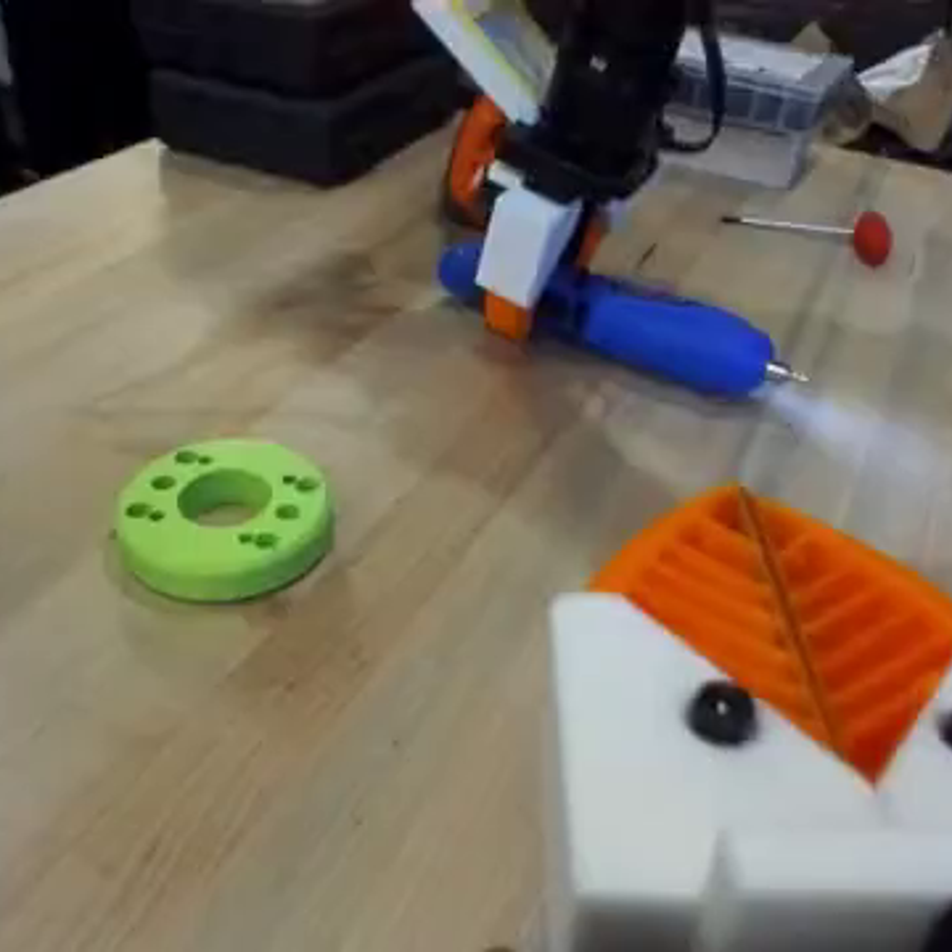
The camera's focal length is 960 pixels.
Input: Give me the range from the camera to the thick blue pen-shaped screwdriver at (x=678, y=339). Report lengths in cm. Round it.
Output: 52 cm
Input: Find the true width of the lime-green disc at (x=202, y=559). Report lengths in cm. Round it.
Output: 8 cm
